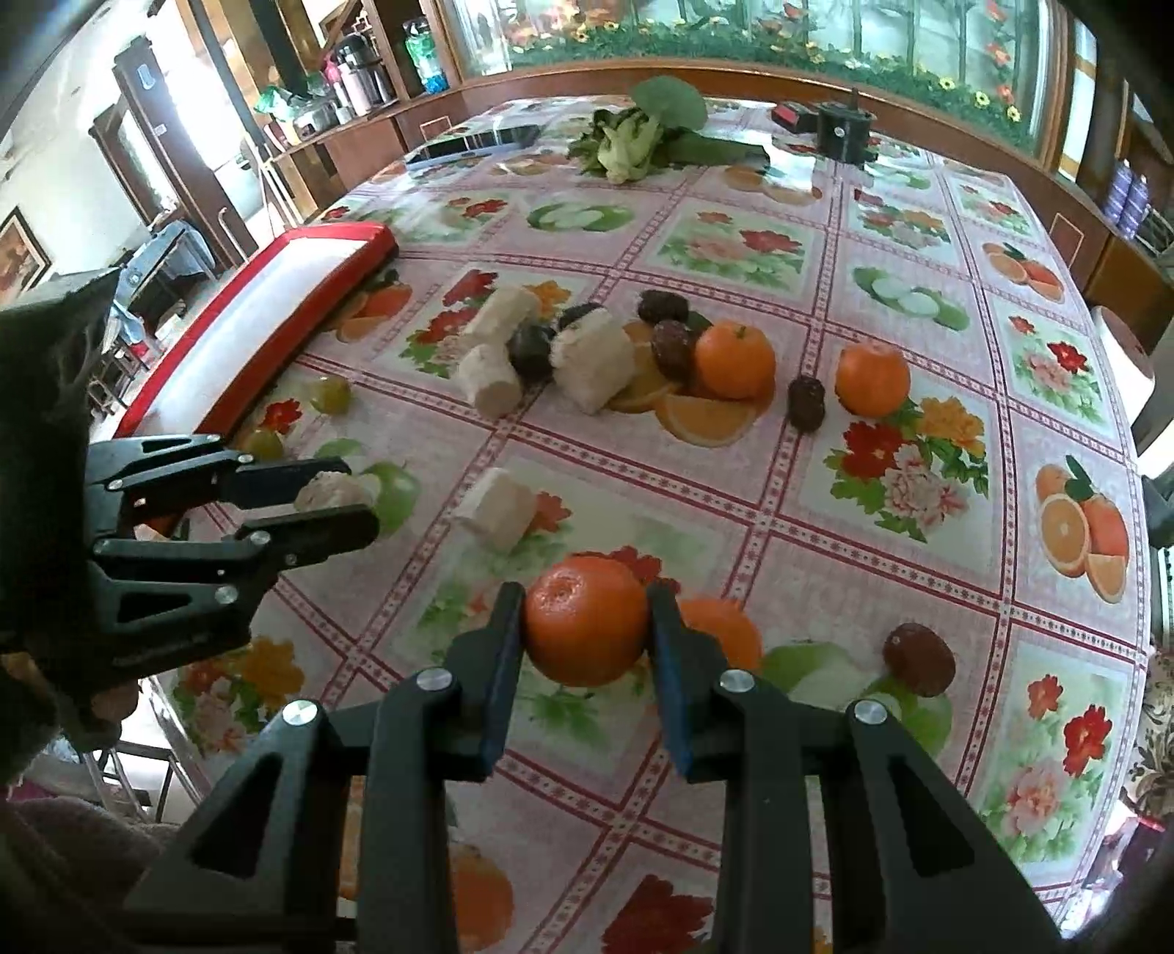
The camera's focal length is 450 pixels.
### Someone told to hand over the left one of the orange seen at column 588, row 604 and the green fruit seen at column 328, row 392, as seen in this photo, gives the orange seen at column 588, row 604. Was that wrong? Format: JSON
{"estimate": "yes"}

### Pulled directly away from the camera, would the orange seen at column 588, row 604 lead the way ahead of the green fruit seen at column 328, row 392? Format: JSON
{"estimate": "no"}

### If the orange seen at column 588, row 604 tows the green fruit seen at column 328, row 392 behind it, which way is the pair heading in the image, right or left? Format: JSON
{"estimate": "right"}

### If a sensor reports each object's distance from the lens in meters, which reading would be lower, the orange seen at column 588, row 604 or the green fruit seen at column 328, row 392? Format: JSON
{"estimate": "the orange"}

